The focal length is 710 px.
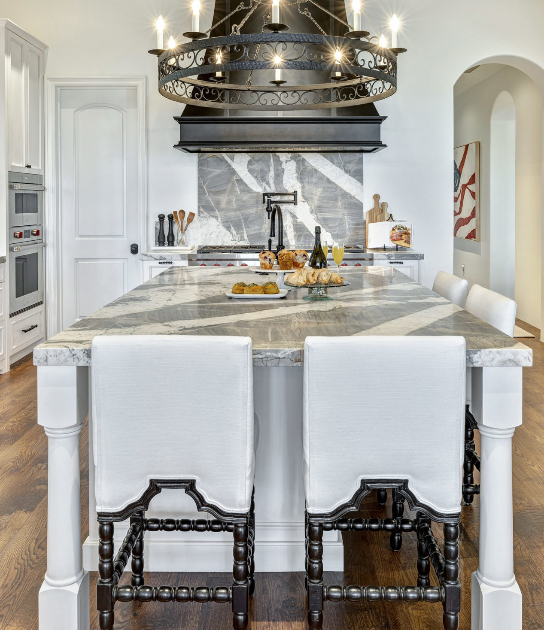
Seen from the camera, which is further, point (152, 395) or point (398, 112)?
point (398, 112)

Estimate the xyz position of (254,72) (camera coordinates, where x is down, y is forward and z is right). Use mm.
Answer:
(-1782, 5230, -129)

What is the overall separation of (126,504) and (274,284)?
1.29m

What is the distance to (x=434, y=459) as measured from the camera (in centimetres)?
173

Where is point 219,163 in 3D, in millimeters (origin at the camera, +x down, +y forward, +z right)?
(-1303, 6130, -455)

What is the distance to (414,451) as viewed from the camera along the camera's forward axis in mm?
1727

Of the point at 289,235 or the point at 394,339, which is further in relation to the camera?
the point at 289,235

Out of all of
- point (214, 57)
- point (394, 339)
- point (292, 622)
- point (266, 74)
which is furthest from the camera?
point (266, 74)

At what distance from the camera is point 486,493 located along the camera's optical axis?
186 cm

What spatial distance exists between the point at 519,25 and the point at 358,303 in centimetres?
447

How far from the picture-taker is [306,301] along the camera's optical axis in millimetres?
2759

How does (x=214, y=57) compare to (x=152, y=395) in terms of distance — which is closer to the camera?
(x=152, y=395)

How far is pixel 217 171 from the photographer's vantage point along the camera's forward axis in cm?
613

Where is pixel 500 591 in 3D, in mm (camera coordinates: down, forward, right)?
(725, 1847, 599)

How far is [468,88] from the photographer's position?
365 inches

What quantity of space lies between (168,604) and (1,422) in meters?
2.30

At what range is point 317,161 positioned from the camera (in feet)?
20.1

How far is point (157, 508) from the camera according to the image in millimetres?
2282

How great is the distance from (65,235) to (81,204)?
308 millimetres

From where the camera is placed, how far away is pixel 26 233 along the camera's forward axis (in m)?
5.72

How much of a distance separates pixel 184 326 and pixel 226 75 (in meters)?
2.12

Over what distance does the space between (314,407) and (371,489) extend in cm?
25

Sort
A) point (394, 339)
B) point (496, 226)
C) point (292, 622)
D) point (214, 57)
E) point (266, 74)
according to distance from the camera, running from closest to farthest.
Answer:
point (394, 339), point (292, 622), point (214, 57), point (266, 74), point (496, 226)
